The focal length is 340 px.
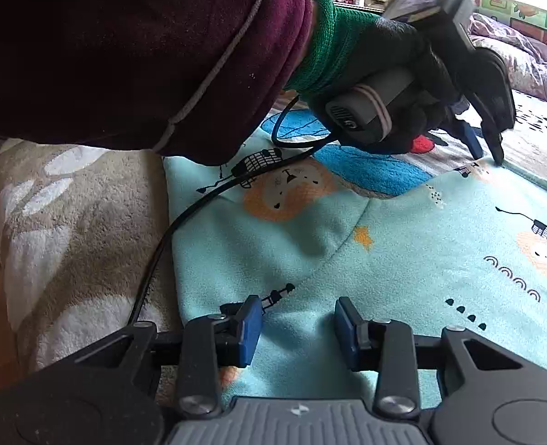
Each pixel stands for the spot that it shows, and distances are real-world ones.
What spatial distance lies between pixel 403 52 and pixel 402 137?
0.062m

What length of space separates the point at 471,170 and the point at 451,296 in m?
0.174

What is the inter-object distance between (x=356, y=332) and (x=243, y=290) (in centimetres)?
7.4

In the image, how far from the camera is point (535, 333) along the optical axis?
0.424 feet

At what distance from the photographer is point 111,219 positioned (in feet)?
0.689

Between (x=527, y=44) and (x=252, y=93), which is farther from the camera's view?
(x=527, y=44)

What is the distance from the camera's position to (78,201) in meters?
0.229

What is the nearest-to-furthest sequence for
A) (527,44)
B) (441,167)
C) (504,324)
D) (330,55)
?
(504,324), (330,55), (441,167), (527,44)

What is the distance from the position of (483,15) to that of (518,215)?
5.230ft

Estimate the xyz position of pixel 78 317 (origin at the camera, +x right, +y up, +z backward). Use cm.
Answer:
(-9.9, -4.8, -14.7)

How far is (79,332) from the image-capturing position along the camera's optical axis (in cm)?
14.1

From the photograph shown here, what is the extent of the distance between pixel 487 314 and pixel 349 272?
77 mm

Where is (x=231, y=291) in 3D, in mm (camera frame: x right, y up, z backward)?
(-20, -33, -159)

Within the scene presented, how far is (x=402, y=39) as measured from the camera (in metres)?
0.186

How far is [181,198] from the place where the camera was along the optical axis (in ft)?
0.720

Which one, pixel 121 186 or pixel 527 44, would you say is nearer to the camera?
pixel 121 186

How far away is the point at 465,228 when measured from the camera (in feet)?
0.657

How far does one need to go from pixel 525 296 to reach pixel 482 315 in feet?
0.131

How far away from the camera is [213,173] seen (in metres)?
0.244

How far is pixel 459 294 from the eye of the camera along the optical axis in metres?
0.154

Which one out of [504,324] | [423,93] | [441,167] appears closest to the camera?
[504,324]

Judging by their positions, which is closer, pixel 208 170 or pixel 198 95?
pixel 198 95

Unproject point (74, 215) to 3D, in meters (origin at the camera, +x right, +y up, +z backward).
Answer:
(-0.143, 0.005, -0.215)
